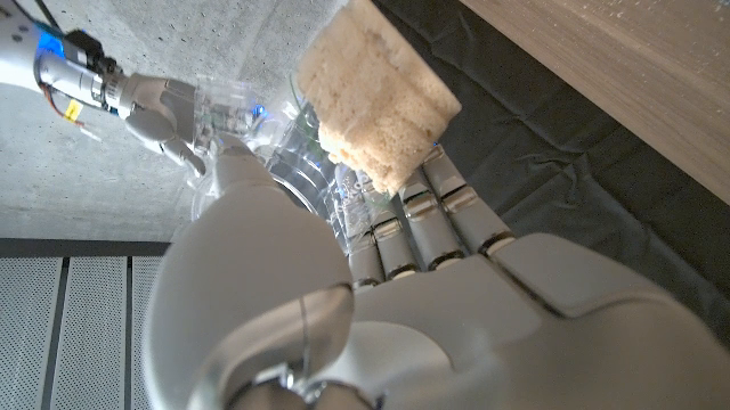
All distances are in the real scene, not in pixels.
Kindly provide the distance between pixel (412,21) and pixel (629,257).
about 66.8 centimetres
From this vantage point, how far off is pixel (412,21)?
about 68.4 centimetres
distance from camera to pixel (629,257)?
about 35.7 centimetres
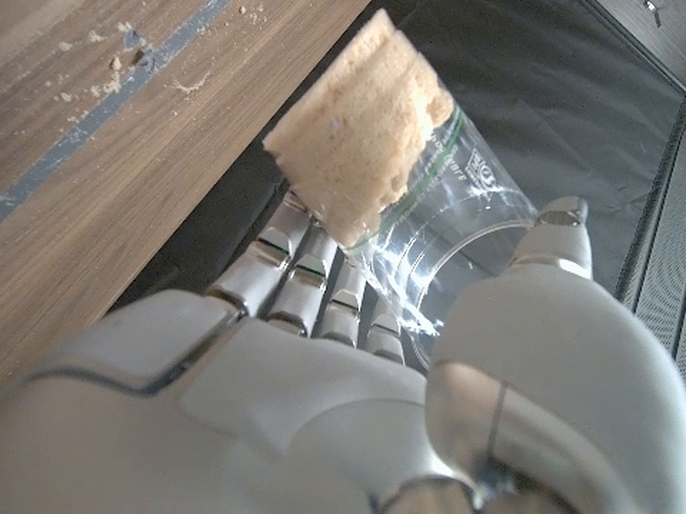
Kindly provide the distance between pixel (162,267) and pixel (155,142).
about 22.8 centimetres
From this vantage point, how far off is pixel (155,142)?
about 37.2 centimetres
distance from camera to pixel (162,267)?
about 53.8 centimetres
